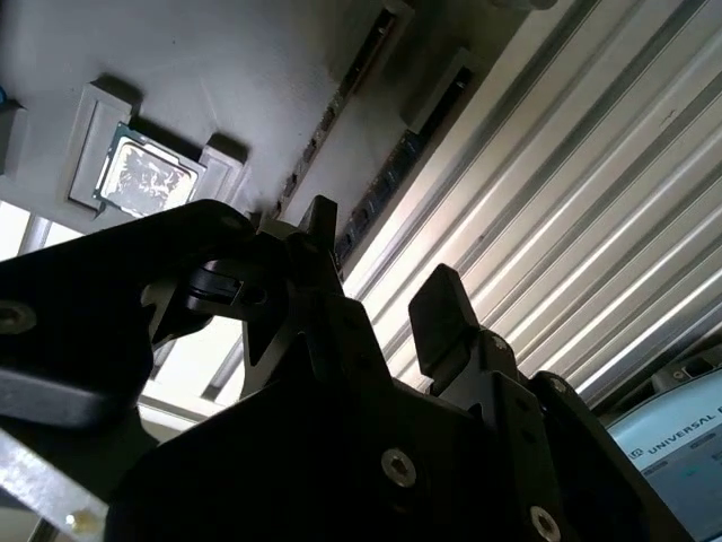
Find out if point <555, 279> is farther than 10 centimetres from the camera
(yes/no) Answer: Yes
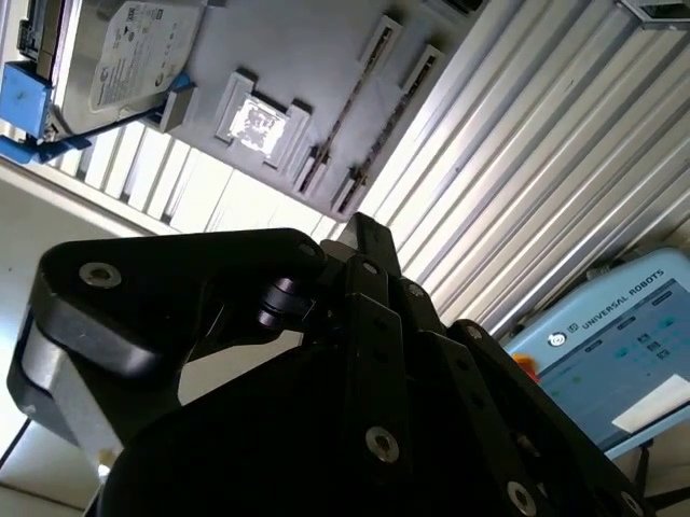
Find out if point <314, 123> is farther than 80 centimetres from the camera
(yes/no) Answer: No
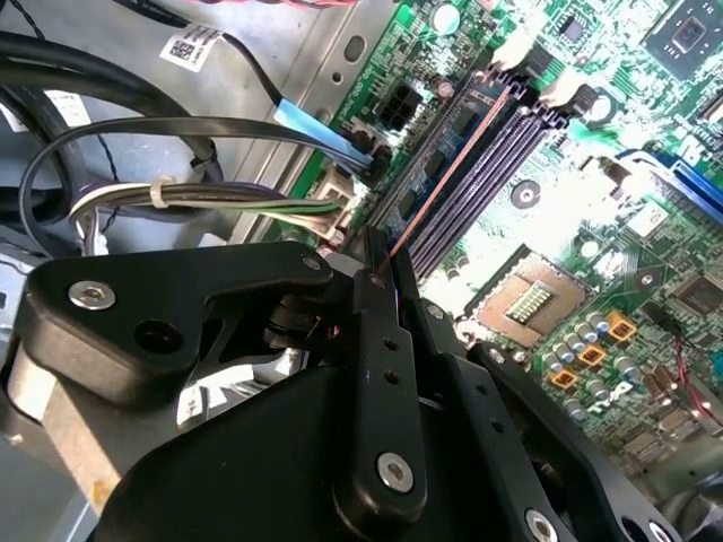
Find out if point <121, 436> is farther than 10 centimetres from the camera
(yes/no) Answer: No
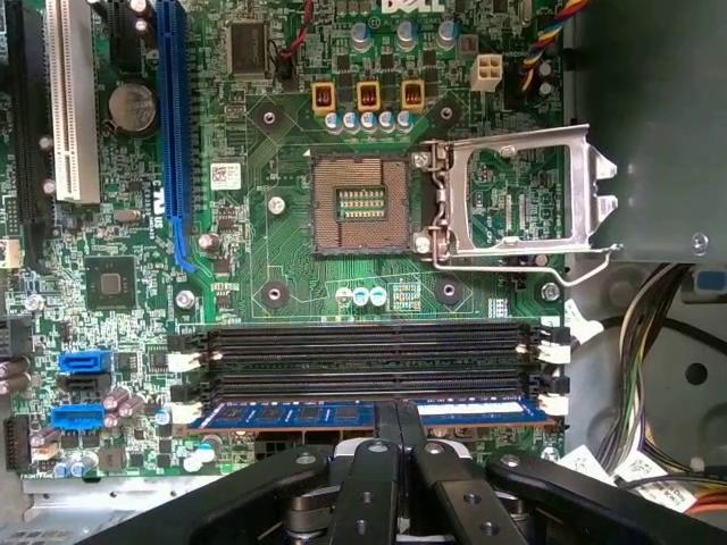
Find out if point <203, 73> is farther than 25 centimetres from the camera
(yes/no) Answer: No
